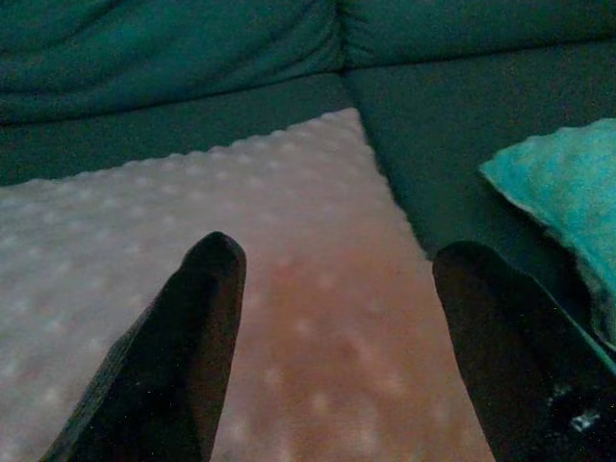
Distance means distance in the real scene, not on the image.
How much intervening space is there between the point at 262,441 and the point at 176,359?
68 millimetres

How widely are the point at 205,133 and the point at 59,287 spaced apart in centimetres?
20.5

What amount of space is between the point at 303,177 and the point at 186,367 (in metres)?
0.16

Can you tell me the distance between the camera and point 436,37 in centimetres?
40.4

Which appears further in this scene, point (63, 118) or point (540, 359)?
point (63, 118)

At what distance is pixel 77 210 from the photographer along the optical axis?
18.3 centimetres

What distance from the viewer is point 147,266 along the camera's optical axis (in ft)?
0.53

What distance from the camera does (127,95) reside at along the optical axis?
365mm

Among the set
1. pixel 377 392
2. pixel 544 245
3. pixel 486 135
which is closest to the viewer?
pixel 377 392

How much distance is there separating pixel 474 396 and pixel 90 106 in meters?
0.39

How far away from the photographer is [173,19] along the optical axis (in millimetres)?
350

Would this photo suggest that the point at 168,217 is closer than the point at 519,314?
No

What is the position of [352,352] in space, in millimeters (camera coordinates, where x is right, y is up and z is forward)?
(16, -43, 135)

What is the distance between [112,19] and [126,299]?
30.1cm

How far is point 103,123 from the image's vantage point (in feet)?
1.11

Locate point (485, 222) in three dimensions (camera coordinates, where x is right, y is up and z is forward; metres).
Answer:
(0.126, 0.003, 0.274)

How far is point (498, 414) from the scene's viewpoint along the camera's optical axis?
0.07 meters

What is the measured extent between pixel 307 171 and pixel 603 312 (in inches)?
7.42

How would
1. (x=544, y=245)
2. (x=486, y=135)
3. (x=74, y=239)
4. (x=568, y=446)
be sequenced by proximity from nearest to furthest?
(x=568, y=446) → (x=74, y=239) → (x=544, y=245) → (x=486, y=135)

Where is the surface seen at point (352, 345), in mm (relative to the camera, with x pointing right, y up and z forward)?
(16, -41, 137)

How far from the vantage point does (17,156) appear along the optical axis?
1.031ft

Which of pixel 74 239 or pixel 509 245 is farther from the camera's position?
pixel 509 245

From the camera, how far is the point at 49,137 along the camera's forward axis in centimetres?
32.9
